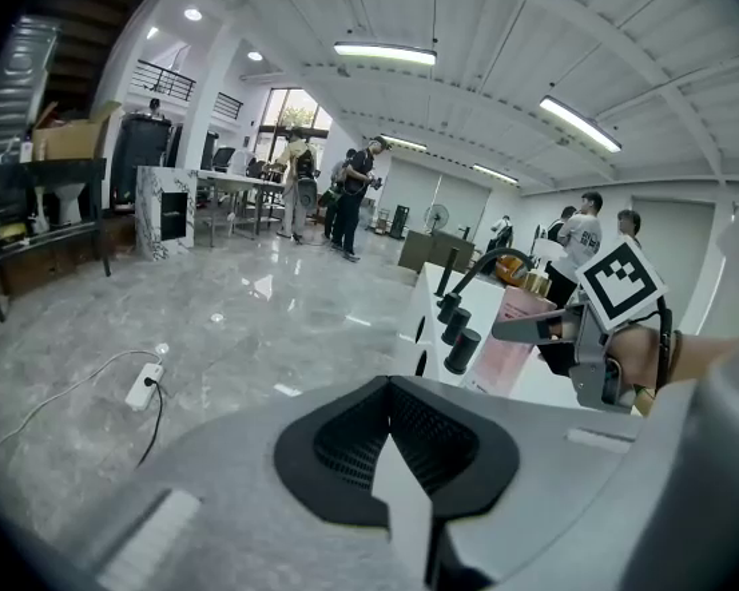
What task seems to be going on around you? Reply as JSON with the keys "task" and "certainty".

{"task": "using hand-held grippers at a white workstation, perhaps to handle a pink item", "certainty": "low"}

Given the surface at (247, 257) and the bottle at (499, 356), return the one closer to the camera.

The bottle at (499, 356)

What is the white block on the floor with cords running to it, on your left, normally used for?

It looks like a power strip, which is used to supply electricity to plugged-in devices.

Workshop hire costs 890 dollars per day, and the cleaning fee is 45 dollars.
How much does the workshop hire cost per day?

890 dollars

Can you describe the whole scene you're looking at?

You're looking across a large, bright indoor room with a shiny grey floor, a white ceiling and long strip lights. Several people are standing in groups further back, near tables and other furniture. In front of you are the dark gripper jaws, with a white work surface and another gripper bearing a black-and-white square marker to the right.

